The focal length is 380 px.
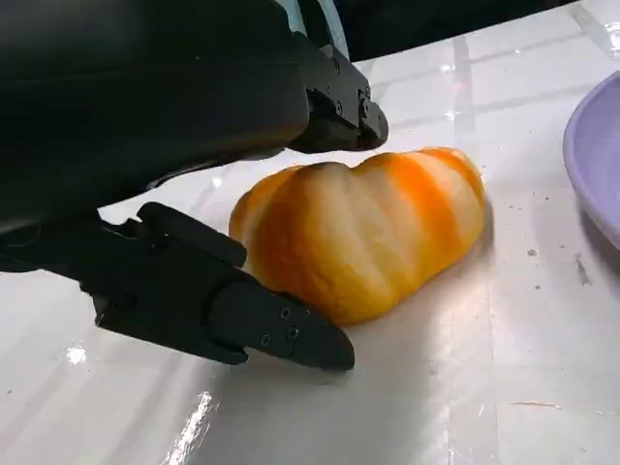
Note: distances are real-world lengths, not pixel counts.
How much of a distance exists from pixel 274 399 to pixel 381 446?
0.04 m

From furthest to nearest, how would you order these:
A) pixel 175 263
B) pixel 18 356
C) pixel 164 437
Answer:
1. pixel 18 356
2. pixel 164 437
3. pixel 175 263

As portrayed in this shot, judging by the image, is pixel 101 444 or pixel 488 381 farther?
pixel 101 444

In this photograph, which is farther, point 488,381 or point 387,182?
point 387,182

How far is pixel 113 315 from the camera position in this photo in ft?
0.26

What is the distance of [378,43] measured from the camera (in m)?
0.55

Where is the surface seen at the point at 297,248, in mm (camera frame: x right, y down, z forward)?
(-6, 5, 124)

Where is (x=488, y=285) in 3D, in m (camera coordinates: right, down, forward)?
(0.061, 0.018, 0.133)

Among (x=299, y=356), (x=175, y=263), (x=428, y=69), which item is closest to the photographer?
(x=175, y=263)

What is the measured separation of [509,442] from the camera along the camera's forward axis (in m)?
0.09

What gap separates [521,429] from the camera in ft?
0.31

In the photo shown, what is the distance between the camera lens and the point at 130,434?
0.445 feet

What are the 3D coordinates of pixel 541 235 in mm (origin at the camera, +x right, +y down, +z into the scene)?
(85, 1, 142)

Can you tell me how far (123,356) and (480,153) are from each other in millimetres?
201

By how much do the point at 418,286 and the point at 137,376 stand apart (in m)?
0.12

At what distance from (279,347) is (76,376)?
12.5 cm

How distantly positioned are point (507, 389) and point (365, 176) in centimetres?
7.8

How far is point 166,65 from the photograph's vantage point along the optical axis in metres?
0.06

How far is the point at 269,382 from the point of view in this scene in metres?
0.13

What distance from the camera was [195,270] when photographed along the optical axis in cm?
8.9

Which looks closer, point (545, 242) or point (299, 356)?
point (299, 356)

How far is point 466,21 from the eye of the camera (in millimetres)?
532

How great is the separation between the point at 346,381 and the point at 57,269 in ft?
0.29
